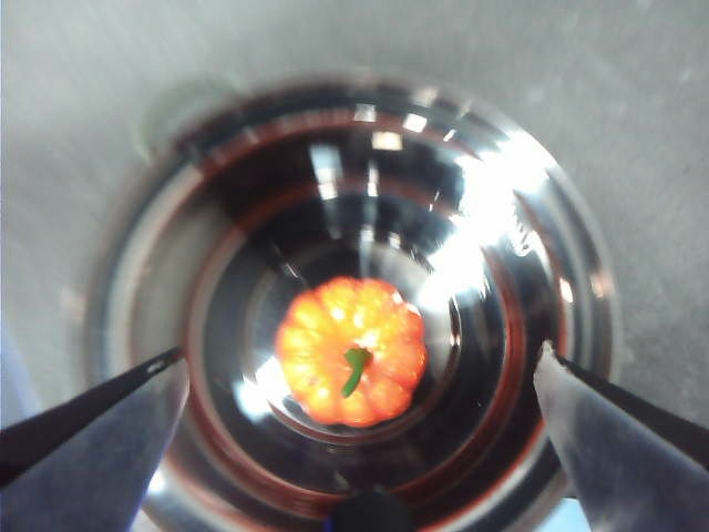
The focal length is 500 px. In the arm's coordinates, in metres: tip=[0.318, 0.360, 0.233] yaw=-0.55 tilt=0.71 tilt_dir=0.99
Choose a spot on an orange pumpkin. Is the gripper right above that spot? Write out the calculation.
Orange pumpkin: at (351, 350)
Going straight down, the gripper lands at: (354, 394)
Gap right in the picture ~ -0.002 m
Gap up in the picture ~ 0.020 m
Picture right, in the arm's axes = (cos(yaw), sin(yaw)) = (cos(-0.55), sin(-0.55)) = (0.853, -0.523)
Picture up, in the arm's axes = (-sin(yaw), cos(yaw)) = (0.523, 0.853)
Move = gap right * picture right + gap up * picture up = -0.002 * (0.853, -0.523) + 0.020 * (0.523, 0.853) = (0.009, 0.018) m
Goal = tip + move = (0.318, 0.360) + (0.009, 0.018) = (0.327, 0.378) m
Distance to move = sqrt(0.009**2 + 0.018**2) = 0.02012 m
Lined up (within 0.02 m)? 0.02012 >= 0.02, so no
